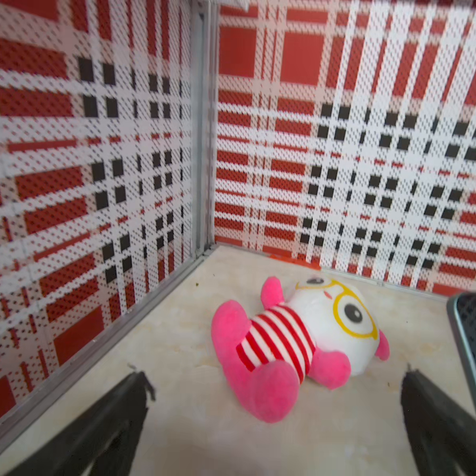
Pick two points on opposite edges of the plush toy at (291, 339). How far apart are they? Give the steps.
Actual size ≈ 16.5 cm
Endpoints: (226, 376), (362, 299)
Size in the image = √((362 - 226)² + (376 - 299)²) = 156 px
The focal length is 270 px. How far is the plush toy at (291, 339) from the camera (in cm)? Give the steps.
Depth = focal length · actual size / size in the image = 270 · 16.5 / 156 = 28.6 cm
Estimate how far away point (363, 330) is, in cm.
28.5
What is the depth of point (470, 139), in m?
0.44
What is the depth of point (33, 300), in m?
0.28
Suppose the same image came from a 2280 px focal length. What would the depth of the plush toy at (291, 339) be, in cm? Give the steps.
Depth = focal length · actual size / size in the image = 2280 · 16.5 / 156 = 241.2 cm
